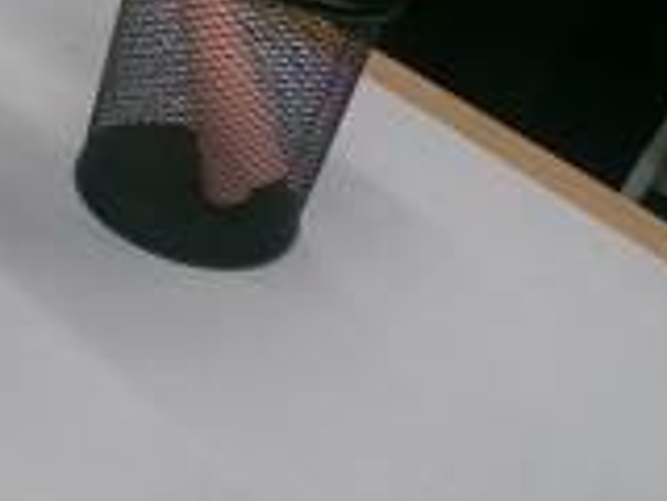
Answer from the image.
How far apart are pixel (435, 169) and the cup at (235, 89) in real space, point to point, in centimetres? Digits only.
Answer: 17.9
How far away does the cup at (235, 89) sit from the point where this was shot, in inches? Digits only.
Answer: 10.4
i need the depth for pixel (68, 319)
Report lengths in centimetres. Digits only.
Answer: 25.3
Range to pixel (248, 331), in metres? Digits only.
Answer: 0.278
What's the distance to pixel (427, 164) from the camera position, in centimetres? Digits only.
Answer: 42.5
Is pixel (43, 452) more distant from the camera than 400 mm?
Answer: nope
